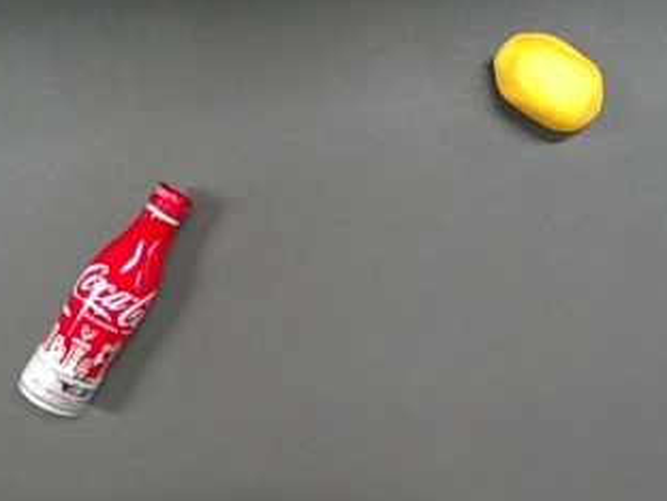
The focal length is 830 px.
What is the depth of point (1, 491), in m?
0.668
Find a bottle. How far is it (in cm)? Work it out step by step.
Position in the image: (110, 298)
Opposite edges: (41, 405), (179, 191)
Size in the image = √((179 - 41)² + (405 - 191)²) = 255 px
True size ≈ 19.3 cm
Depth = focal length · true size / size in the image = 830 · 19.3 / 255 = 62.8 cm
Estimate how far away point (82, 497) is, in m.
0.668
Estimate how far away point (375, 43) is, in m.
0.604
